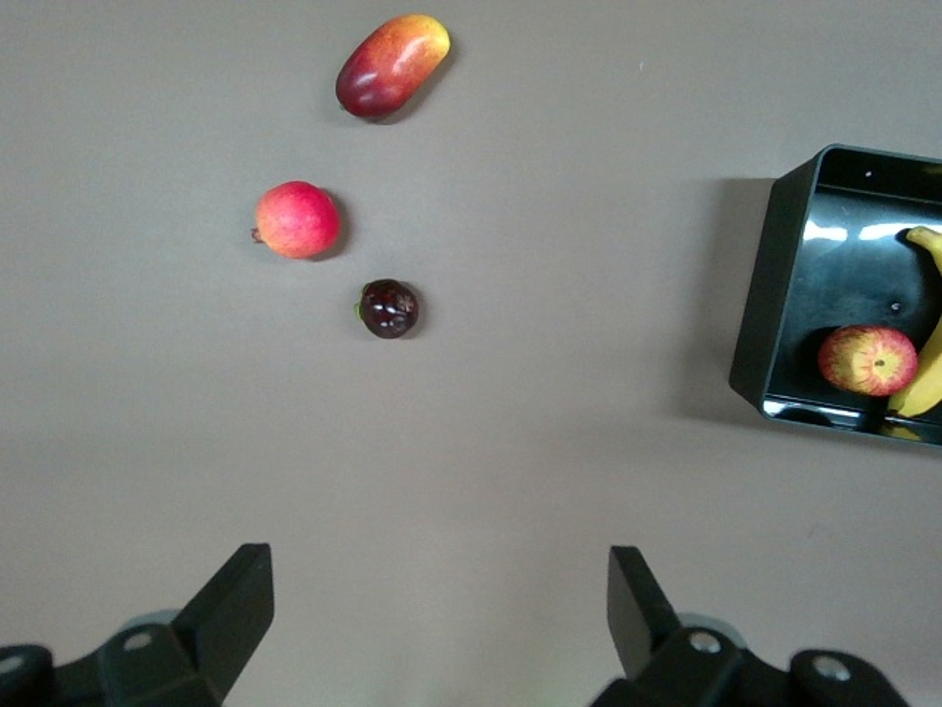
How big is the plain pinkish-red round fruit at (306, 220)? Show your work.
True size: about 7.8 cm
Edges: (256, 220), (339, 220)
Size in pixels = 339 - 256 = 83 px
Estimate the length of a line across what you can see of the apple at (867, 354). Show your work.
True size: about 6.4 cm
Edges: (865, 393), (869, 326)
Size in pixels = sqrt((869 - 865)^2 + (393 - 326)^2) = 67 px
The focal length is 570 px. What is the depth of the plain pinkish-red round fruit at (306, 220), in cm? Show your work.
Distance = focal length * true size / size in pixels = 570 * 7.8 / 83 = 53.6 cm
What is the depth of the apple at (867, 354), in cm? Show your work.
Distance = focal length * true size / size in pixels = 570 * 6.4 / 67 = 54.4 cm
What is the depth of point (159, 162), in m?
0.61
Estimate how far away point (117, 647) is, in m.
0.10
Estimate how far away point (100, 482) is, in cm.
66.4
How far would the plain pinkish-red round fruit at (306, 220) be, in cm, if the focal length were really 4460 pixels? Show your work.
Distance = focal length * true size / size in pixels = 4460 * 7.8 / 83 = 419.1 cm
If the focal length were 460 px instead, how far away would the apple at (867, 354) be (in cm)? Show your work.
Distance = focal length * true size / size in pixels = 460 * 6.4 / 67 = 43.9 cm
